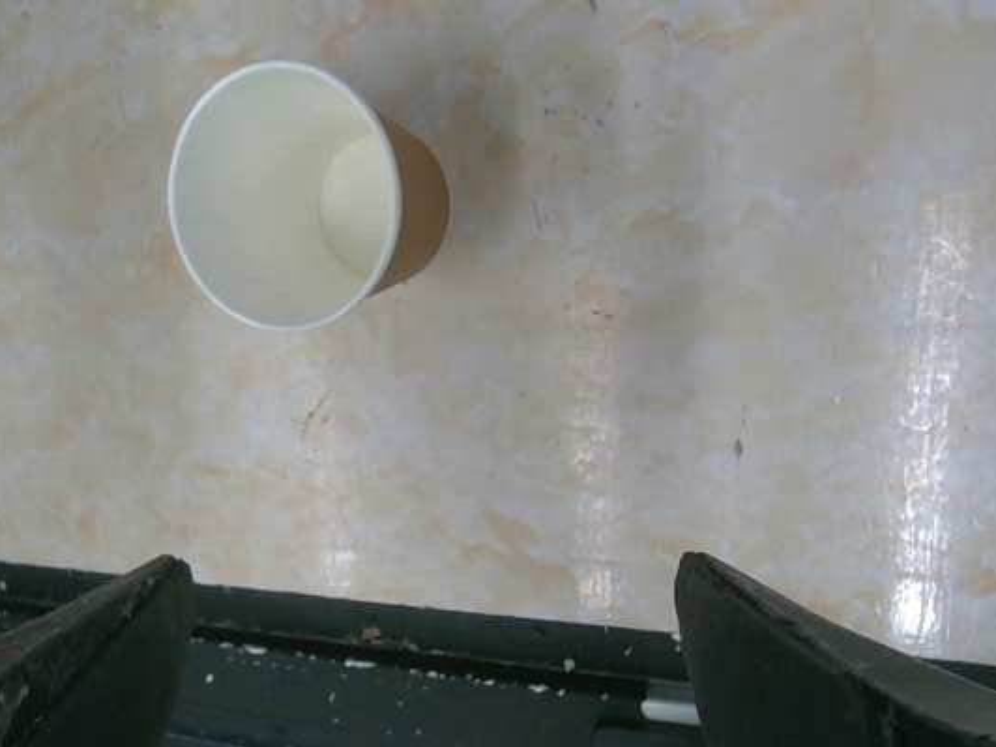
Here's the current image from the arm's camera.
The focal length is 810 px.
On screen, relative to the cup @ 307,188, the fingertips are lower.
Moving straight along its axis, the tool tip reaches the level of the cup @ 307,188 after 24.0 centimetres.
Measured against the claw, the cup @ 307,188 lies left.
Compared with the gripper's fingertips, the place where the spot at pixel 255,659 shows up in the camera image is lower.
